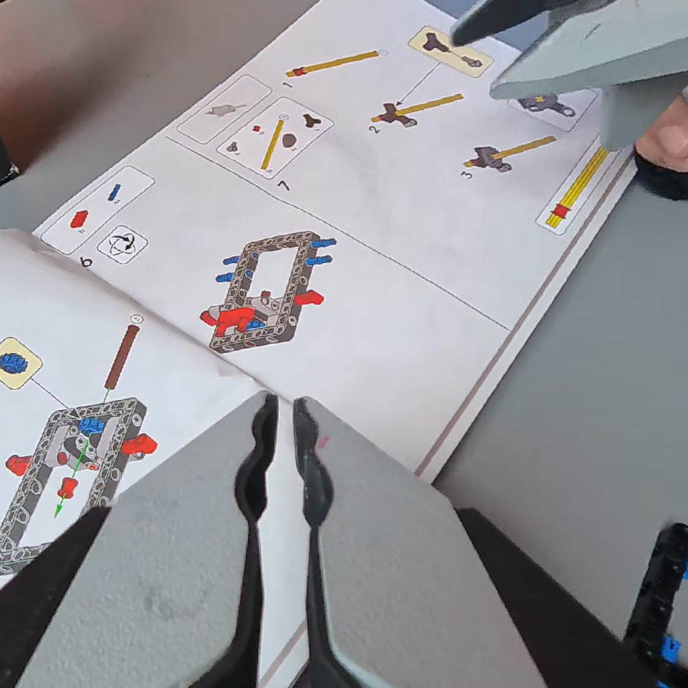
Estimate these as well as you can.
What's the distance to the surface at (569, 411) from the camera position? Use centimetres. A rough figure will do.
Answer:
23 cm
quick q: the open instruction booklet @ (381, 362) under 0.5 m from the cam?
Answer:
yes
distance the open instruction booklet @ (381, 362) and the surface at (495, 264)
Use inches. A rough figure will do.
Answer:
3 in
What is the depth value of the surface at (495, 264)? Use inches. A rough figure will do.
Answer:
11 in
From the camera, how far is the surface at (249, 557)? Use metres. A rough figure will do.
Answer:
0.08 m
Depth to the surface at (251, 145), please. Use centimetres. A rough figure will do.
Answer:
29 cm
